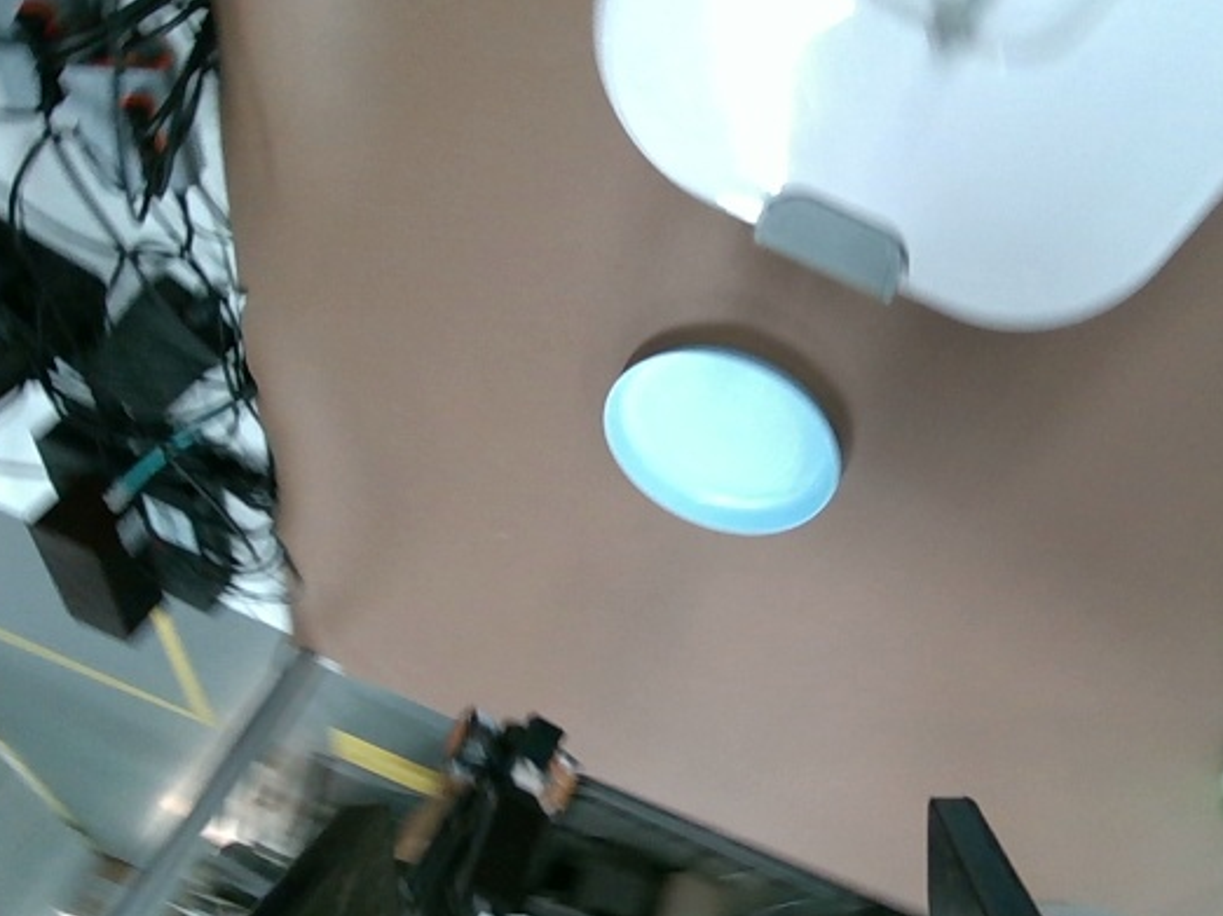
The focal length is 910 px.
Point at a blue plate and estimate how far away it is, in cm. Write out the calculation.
Position in the image: (722, 443)
Edge pixels: (617, 382), (830, 499)
Apparent size = √((830 − 617)² + (499 − 382)²) = 243 px
Actual size ≈ 18.5 cm
Distance from the camera = focal length × actual size ÷ apparent size = 910 × 18.5 ÷ 243 = 69.3 cm
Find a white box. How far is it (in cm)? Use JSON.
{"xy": [1069, 132], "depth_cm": 32.2}
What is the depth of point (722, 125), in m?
0.36
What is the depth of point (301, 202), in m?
0.66
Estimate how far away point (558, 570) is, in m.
0.91
